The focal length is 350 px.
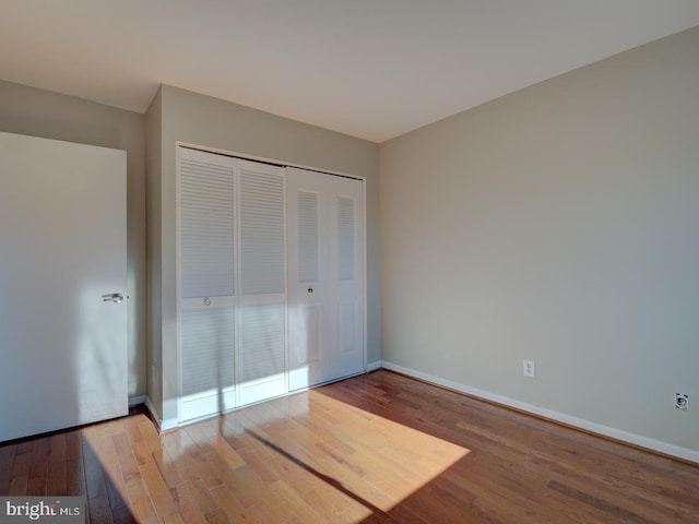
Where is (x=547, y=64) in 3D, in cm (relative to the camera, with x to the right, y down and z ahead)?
(137, -136, 242)

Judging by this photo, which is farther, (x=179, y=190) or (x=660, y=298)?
(x=179, y=190)

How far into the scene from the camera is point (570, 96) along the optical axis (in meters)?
2.51

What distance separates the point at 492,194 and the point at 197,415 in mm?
2971

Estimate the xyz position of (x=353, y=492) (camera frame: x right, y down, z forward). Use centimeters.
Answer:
(2, 122, 184)

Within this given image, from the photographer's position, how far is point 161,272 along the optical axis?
8.49 ft

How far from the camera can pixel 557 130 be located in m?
2.58

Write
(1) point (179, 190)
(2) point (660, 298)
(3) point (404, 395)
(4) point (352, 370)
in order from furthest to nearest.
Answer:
(4) point (352, 370)
(3) point (404, 395)
(1) point (179, 190)
(2) point (660, 298)

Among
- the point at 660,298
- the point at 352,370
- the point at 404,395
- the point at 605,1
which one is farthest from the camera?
the point at 352,370

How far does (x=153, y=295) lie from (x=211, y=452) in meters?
1.33

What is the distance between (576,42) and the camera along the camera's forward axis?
216cm

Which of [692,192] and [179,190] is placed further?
[179,190]

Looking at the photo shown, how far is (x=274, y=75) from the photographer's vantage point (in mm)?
2510

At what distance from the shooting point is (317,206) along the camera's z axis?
344 cm

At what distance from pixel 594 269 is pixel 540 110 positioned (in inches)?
49.3

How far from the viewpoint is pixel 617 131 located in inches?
91.5

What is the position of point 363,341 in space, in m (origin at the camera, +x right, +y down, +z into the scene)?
(0.15, 0.87, 3.83)

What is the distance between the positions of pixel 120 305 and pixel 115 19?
1.94 meters

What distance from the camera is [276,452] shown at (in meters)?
2.23

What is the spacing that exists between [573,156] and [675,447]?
6.38 ft

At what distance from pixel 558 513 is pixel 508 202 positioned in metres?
2.10

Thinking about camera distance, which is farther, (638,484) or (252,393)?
(252,393)

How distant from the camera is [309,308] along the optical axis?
3.38 metres
